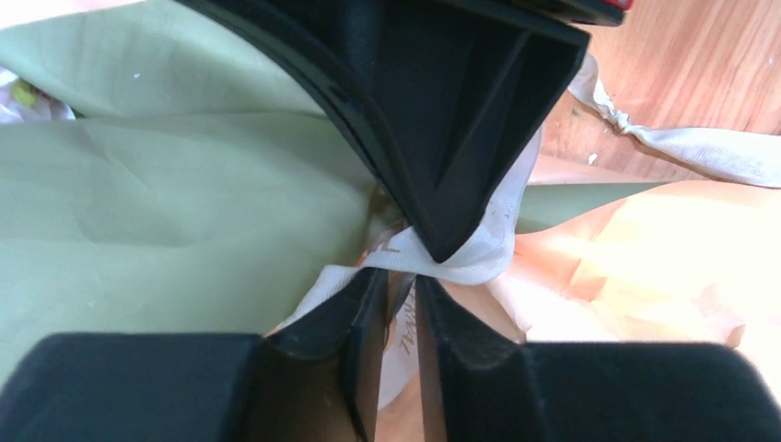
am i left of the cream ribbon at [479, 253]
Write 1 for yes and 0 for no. 1
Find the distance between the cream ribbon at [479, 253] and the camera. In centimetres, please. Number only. 13.4
